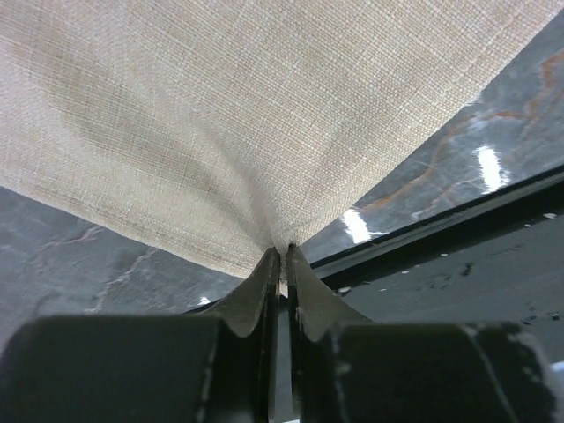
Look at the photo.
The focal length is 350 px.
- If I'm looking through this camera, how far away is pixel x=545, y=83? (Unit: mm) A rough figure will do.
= 104
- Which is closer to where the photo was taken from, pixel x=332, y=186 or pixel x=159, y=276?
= pixel x=332, y=186
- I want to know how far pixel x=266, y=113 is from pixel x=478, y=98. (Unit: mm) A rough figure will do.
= 67
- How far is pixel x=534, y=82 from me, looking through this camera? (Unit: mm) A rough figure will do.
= 104
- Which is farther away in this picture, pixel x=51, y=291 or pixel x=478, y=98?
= pixel x=51, y=291
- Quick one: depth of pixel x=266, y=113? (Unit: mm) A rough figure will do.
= 108
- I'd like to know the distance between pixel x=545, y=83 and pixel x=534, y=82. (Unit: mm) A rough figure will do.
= 3
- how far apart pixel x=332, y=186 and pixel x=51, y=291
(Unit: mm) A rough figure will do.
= 155
